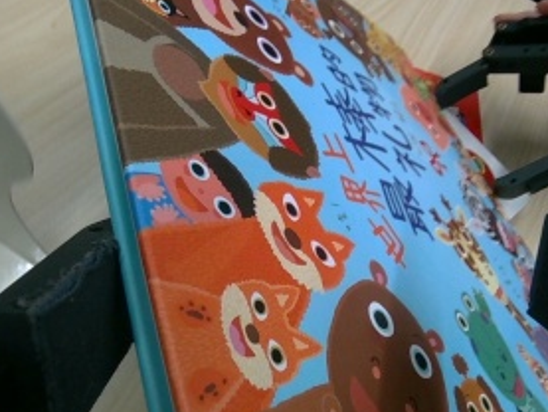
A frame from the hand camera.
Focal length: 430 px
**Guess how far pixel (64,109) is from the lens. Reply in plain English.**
Somewhere near 27.3 centimeters.

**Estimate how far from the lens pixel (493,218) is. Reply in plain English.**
Roughly 23.7 centimeters from the viewpoint.

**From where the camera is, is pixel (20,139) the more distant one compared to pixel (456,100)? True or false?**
false

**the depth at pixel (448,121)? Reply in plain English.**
29.6 centimeters or so.

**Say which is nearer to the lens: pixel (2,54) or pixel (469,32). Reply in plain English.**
It's pixel (2,54).

